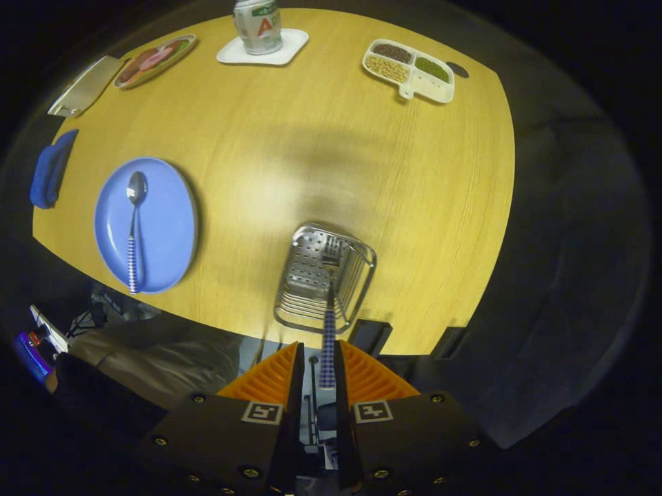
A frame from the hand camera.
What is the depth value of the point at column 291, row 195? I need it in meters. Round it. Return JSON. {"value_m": 0.27}
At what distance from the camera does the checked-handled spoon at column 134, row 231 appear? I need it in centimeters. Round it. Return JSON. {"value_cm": 24}
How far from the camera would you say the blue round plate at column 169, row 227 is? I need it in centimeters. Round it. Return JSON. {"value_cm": 25}
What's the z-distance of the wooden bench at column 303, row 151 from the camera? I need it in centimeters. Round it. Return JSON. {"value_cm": 26}
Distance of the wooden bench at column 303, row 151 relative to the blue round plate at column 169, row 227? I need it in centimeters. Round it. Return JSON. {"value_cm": 21}
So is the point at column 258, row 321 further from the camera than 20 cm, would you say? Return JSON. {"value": true}
